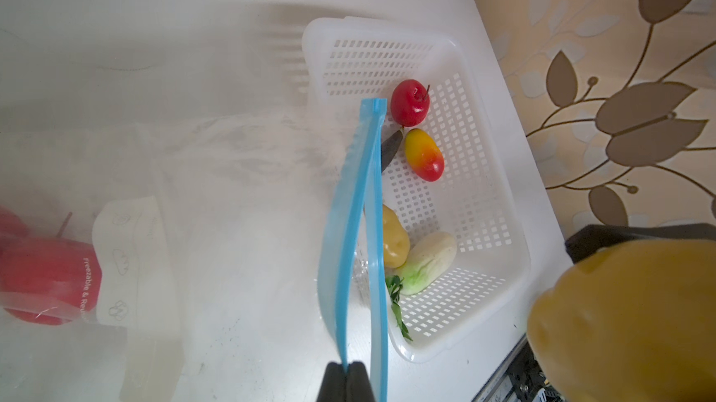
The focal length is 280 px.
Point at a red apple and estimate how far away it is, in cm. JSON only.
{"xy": [409, 98], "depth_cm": 40.3}
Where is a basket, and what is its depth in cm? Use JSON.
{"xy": [365, 54], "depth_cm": 34.4}
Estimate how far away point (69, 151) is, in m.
0.25
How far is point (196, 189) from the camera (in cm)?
29.9
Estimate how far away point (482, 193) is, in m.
0.41
